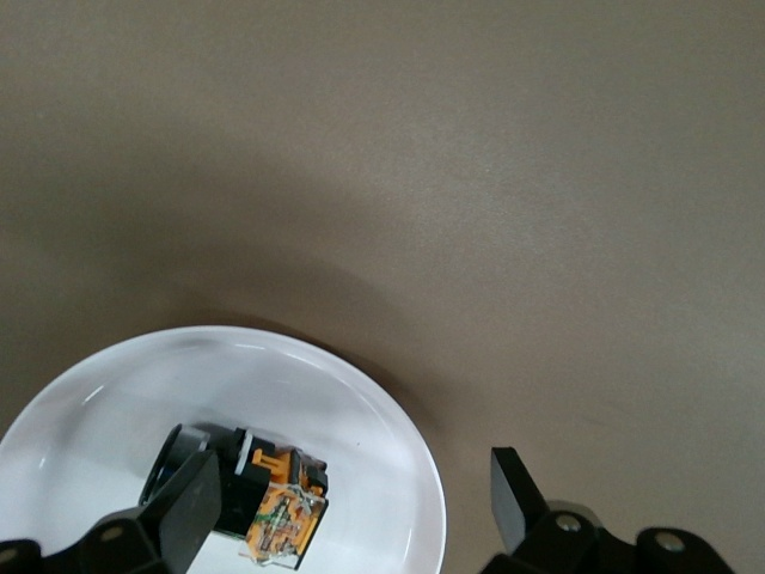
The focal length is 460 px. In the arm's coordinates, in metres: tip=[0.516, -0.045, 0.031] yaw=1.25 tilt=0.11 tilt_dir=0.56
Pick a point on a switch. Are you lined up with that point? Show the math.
Switch: pixel (257, 490)
Going straight down, the gripper lands at: (352, 412)
Offset right in the picture ≈ -0.037 m
Offset up in the picture ≈ -0.019 m
Picture right, in the arm's axes = (cos(yaw), sin(yaw)) = (cos(1.25), sin(1.25)) = (0.315, 0.949)
Picture up, in the arm's axes = (-sin(yaw), cos(yaw)) = (-0.949, 0.315)
Move = offset right × picture right + offset up × picture up = -0.037 × (0.315, 0.949) + (-0.019) × (-0.949, 0.315) = (0.006, -0.041) m
Goal = tip + move = (0.516, -0.045) + (0.006, -0.041) = (0.522, -0.086) m
Length of the move = √(0.006² + (-0.041)²) = 0.041 m
Lined up (within 0.02 m)? 0.041 ≥ 0.02, so no
